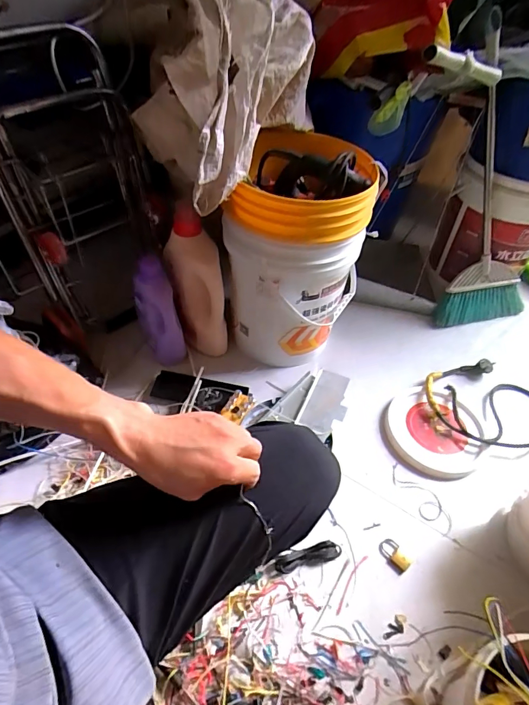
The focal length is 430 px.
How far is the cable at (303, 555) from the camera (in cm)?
77.3
